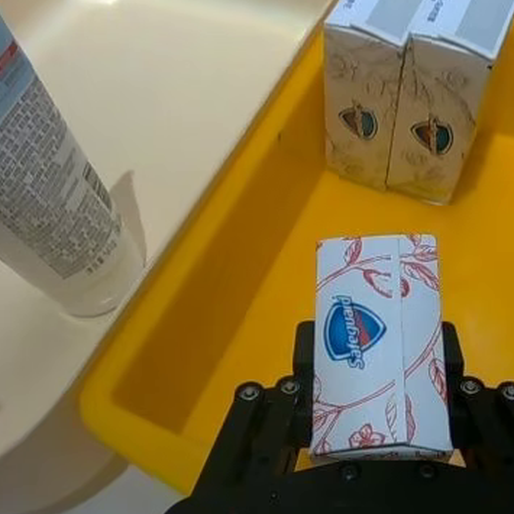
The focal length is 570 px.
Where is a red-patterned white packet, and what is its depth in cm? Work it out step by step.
Position in the image: (378, 359)
Endpoints: (316, 346), (442, 346)
Size in pixels = 442 − 316 = 126 px
Actual size ≈ 3.3 cm
Distance = focal length × actual size ÷ size in pixels = 570 × 3.3 ÷ 126 = 14.9 cm
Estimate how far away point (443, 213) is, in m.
0.295
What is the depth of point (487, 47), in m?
0.215
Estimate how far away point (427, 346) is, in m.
0.147
